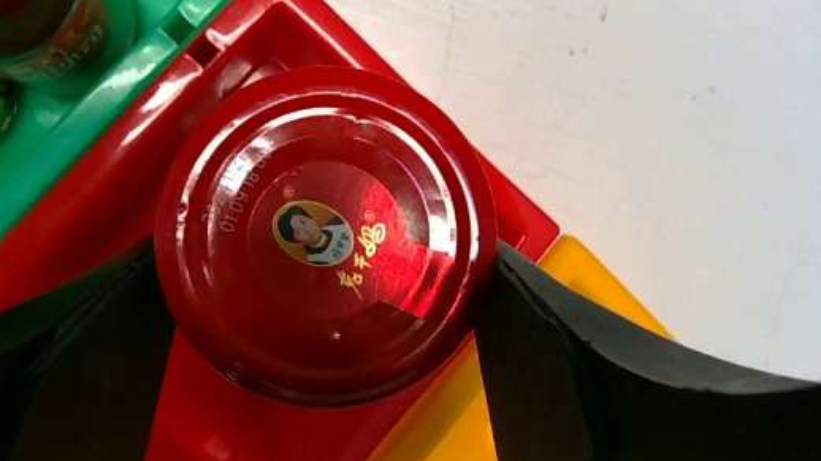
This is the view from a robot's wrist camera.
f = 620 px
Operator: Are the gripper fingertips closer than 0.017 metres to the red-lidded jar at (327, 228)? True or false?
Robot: False
